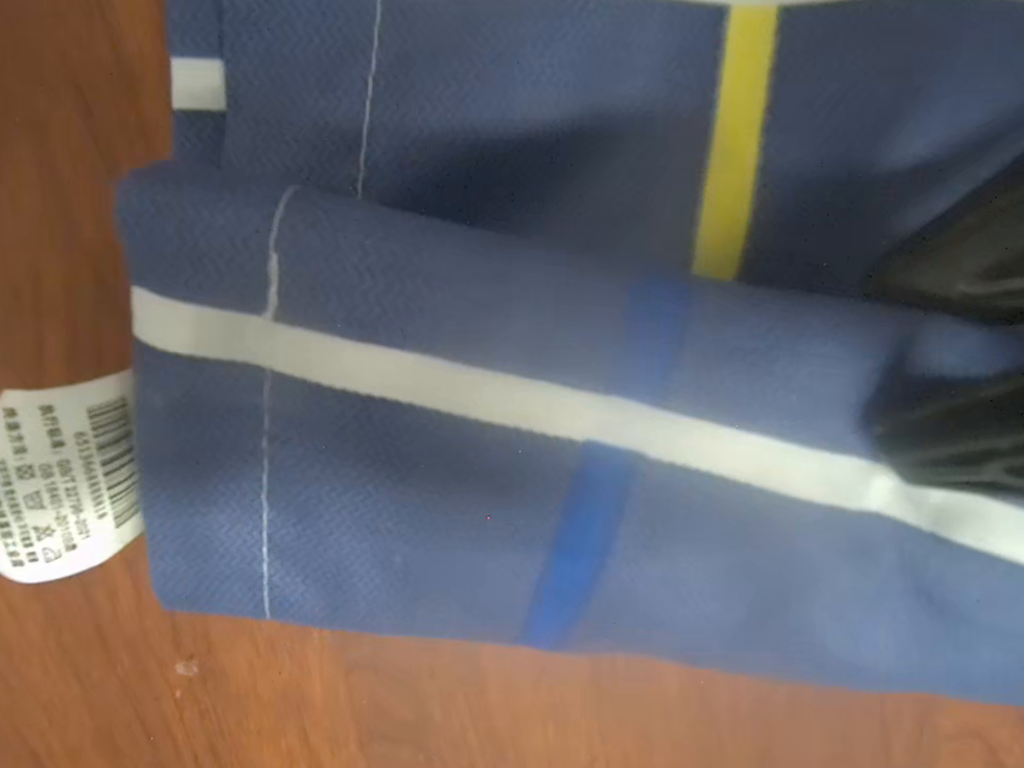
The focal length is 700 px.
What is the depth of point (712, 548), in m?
0.131
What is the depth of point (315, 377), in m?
0.122
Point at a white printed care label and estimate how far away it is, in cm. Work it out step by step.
Pixel: (50, 465)
Edge pixels: (37, 391), (68, 575)
Apparent span = √((68 - 37)² + (575 - 391)²) = 187 px
True span ≈ 4.2 cm
Distance from the camera = focal length · true span / apparent span = 700 · 4.2 / 187 = 15.7 cm
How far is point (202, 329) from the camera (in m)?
0.122
